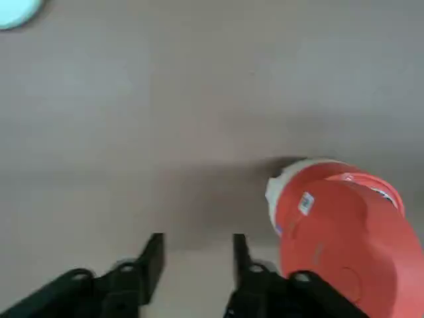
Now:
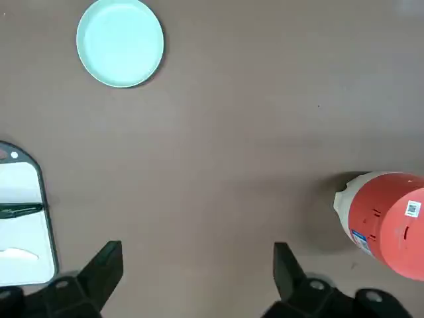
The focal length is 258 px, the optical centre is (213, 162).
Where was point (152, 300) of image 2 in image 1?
hidden
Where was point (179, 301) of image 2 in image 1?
hidden
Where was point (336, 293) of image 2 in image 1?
on the gripper
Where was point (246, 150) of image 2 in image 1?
[163, 124]
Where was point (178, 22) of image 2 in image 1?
out of view
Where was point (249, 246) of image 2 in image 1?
[167, 238]
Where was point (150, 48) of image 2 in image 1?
out of view
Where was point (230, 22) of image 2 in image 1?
out of view
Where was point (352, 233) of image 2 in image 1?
[276, 227]
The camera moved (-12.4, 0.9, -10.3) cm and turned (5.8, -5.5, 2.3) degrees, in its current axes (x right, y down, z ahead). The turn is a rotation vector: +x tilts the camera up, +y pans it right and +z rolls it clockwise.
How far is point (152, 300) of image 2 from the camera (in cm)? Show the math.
In image 1: hidden, so can't triangulate
Depth ≈ 64.2 cm
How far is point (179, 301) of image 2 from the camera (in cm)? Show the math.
In image 1: hidden, so can't triangulate
Depth ≈ 64.1 cm
